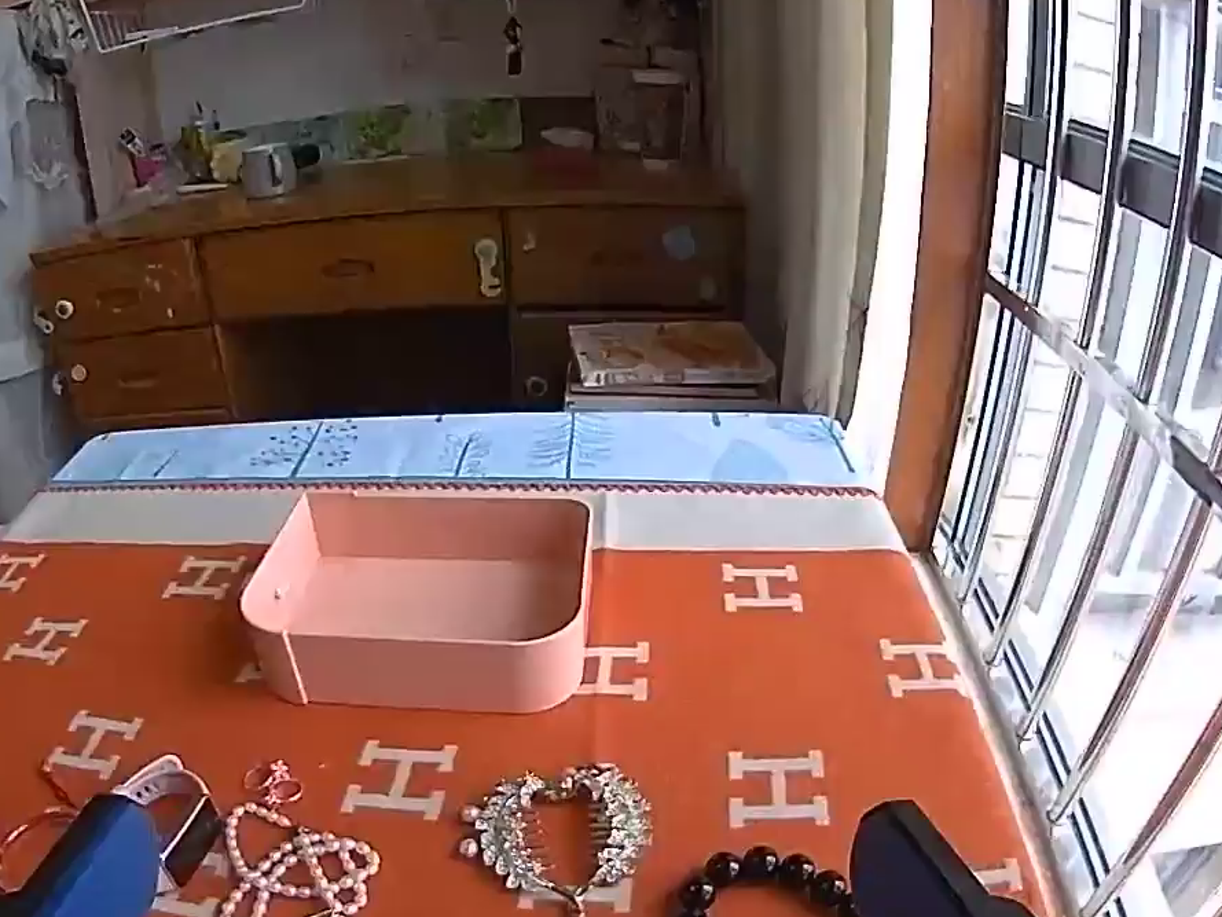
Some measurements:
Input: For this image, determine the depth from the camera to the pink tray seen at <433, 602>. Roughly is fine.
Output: It's 48cm away.
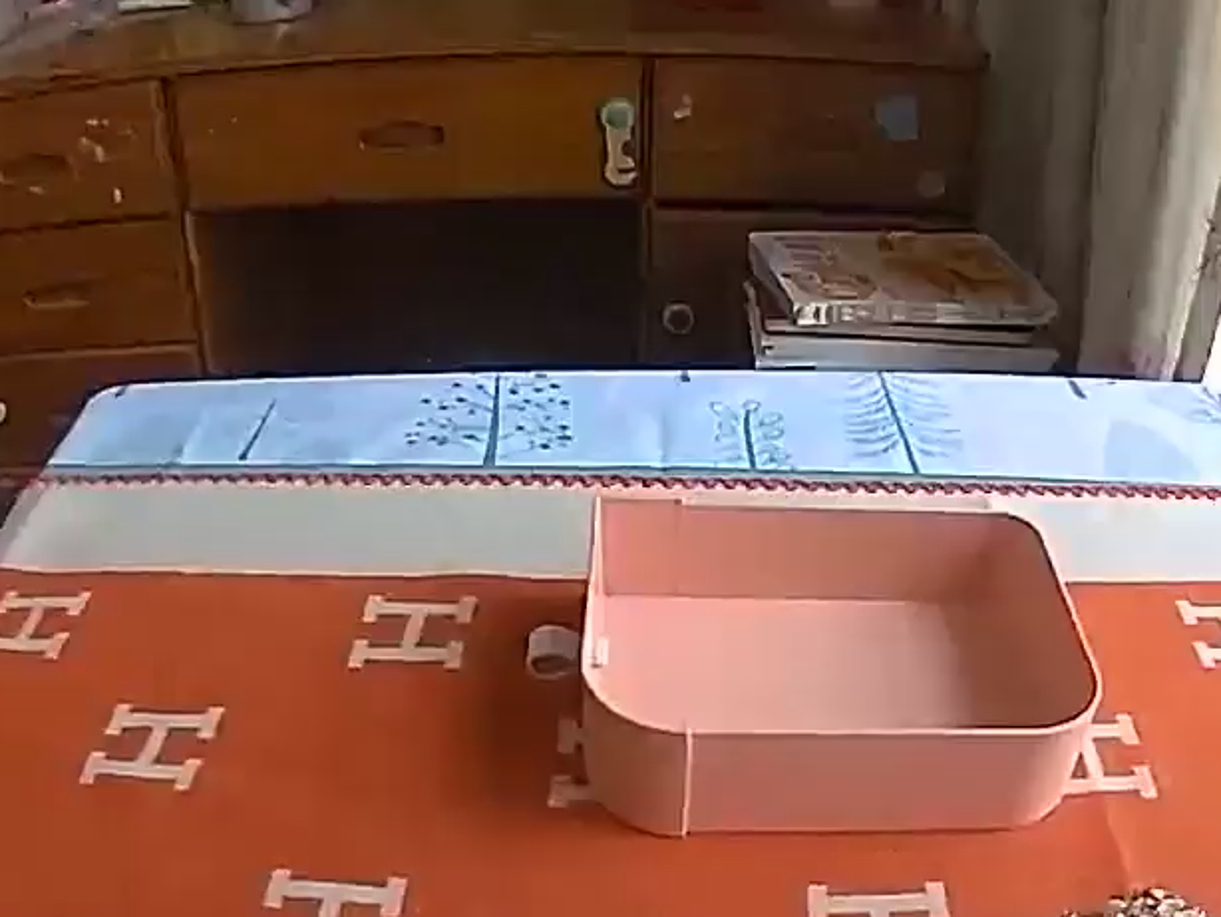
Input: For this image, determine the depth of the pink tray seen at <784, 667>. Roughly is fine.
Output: It's 47cm away.
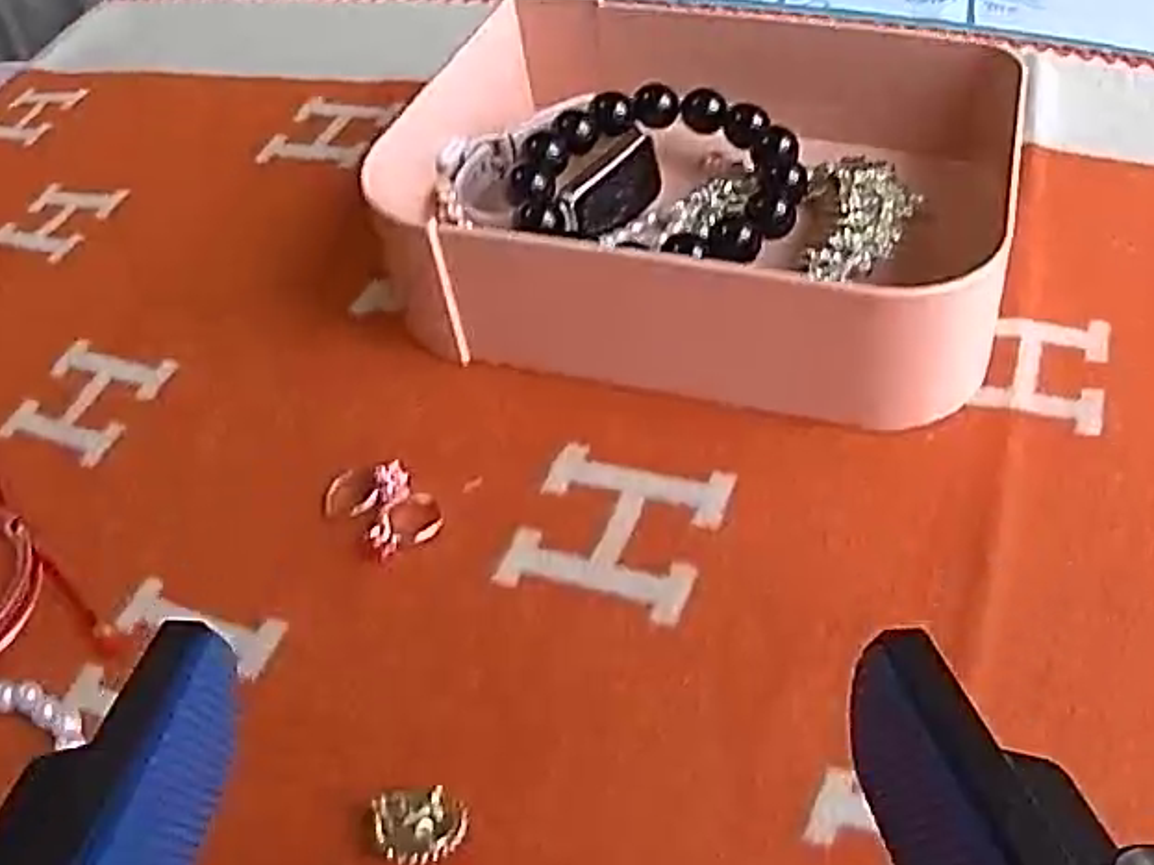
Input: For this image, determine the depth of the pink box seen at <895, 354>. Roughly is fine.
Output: It's 26cm away.
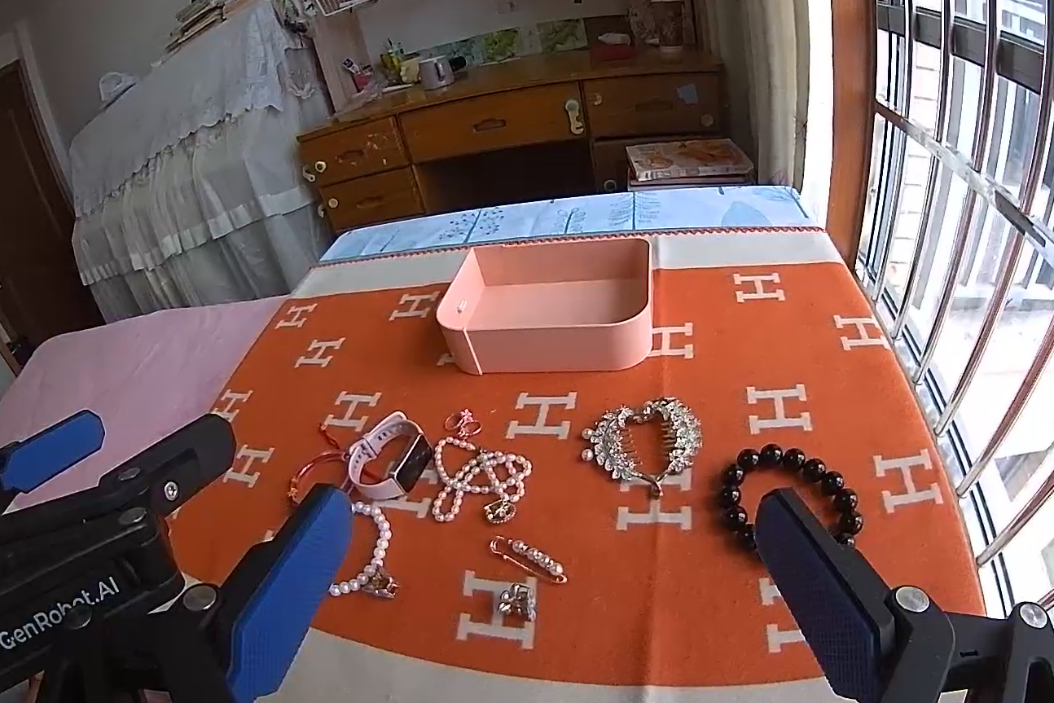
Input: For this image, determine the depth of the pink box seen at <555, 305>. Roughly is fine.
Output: It's 46cm away.
